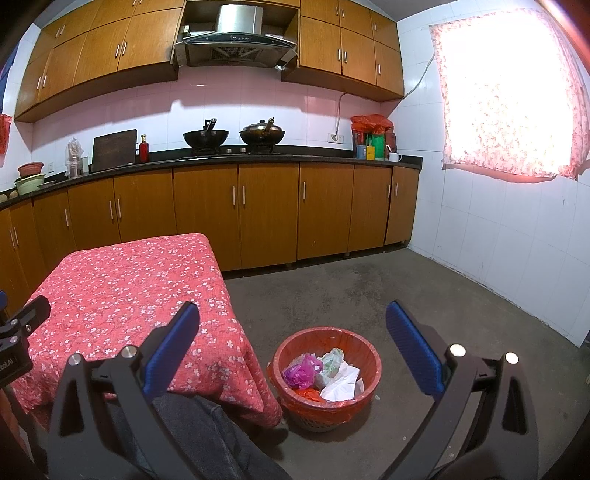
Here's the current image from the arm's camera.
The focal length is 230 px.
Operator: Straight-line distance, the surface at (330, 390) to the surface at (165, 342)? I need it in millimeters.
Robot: Approximately 535 millimeters.
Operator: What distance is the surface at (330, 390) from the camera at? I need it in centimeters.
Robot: Approximately 47.2 centimeters.
